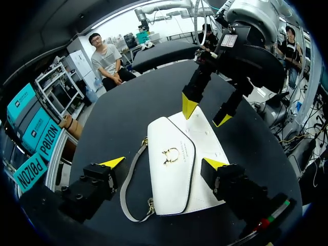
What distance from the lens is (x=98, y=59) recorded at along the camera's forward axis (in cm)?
123.5

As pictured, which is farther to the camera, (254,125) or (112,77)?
(112,77)

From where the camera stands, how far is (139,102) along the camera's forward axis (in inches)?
16.67

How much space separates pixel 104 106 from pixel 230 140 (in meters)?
0.586

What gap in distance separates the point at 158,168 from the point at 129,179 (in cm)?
10.0

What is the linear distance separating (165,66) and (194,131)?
1.837 feet

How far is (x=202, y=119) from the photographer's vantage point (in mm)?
205

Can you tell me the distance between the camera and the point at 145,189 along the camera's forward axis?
7.78 inches

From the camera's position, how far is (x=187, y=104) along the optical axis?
0.529ft

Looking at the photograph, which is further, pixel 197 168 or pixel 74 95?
pixel 74 95

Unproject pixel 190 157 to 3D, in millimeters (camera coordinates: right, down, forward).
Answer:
(42, 55, 161)

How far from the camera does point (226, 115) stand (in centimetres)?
18.9

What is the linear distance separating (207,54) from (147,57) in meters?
1.093

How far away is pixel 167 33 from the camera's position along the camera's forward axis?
3394 millimetres

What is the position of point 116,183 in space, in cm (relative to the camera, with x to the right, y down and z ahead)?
(-4.2, 5.4, 7.7)

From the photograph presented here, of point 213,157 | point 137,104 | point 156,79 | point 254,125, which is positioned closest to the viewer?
point 213,157

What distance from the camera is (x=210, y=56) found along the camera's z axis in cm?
11.8
